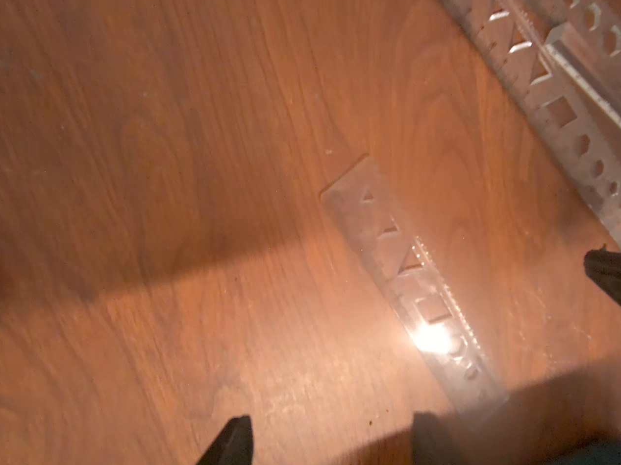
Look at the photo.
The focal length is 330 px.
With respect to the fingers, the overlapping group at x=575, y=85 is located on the right.
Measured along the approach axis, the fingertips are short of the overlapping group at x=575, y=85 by 13.7 centimeters.
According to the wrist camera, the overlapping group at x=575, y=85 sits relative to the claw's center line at 7.5 centimeters up.
